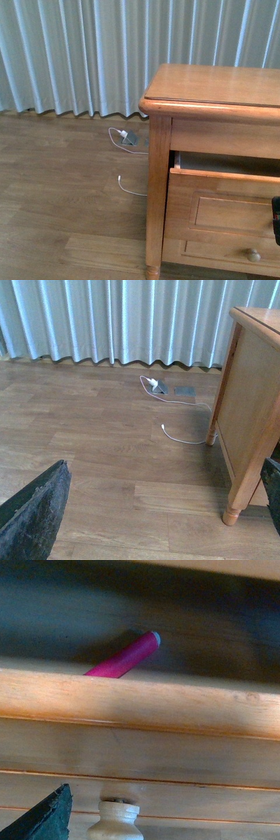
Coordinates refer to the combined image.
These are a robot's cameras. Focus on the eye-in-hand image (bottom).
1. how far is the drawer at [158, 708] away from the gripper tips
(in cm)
4.5cm.
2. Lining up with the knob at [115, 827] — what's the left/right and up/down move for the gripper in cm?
Left: 2.5cm, then down: 1.8cm.
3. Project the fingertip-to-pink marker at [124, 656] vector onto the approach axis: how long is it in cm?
11.1cm.
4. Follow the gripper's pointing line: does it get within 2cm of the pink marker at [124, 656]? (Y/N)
N.
